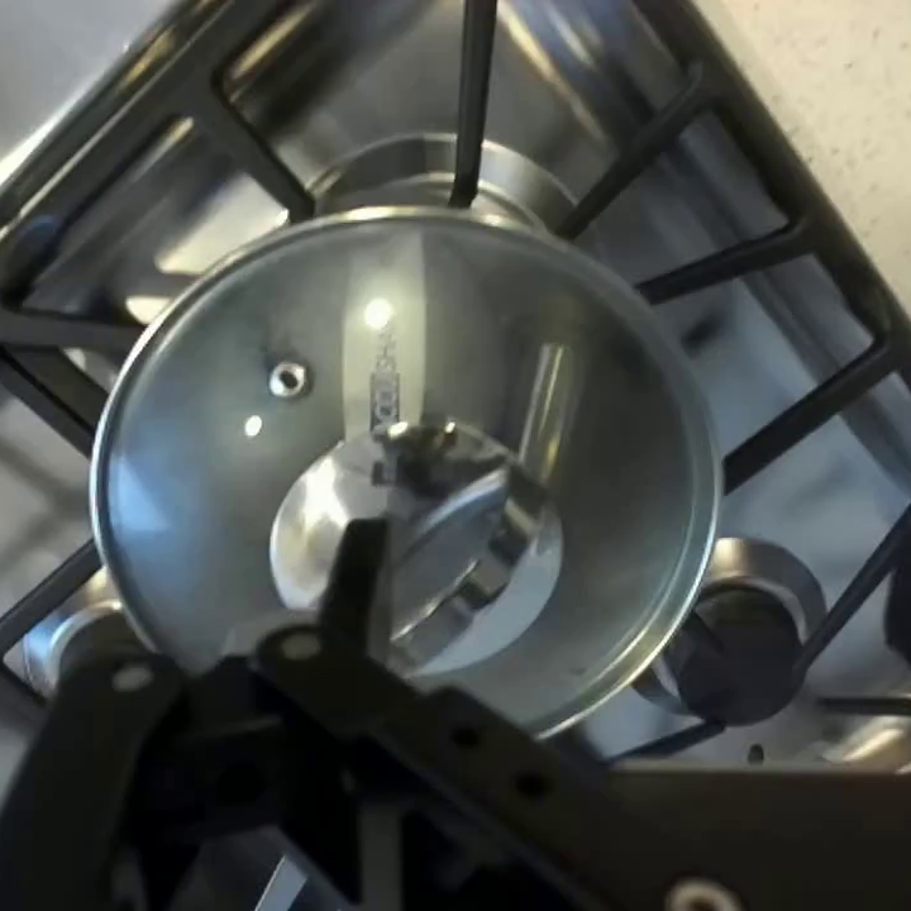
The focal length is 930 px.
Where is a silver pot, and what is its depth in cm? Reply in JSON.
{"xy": [410, 368], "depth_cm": 23.7}
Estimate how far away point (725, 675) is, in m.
0.41
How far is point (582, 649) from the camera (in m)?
0.27
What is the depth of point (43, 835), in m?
0.09
